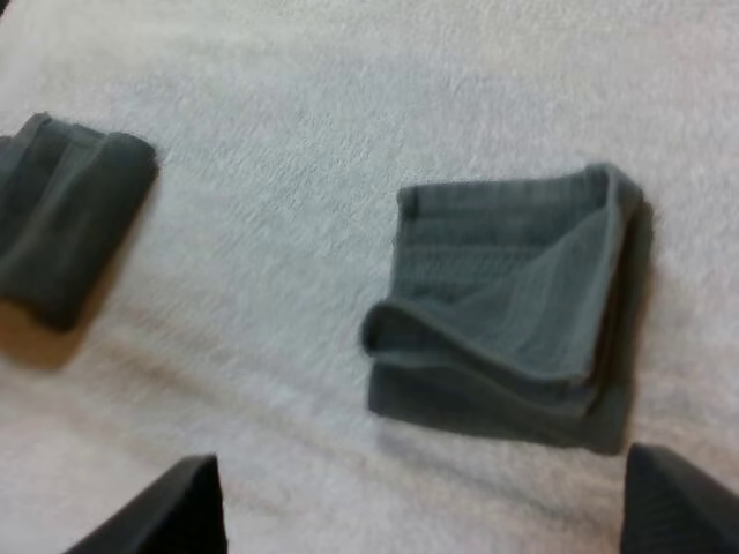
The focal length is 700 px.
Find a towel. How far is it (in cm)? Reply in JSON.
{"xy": [499, 335], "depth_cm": 39.7}
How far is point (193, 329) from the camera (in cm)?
48.5
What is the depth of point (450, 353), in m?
0.41
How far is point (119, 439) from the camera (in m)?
0.48
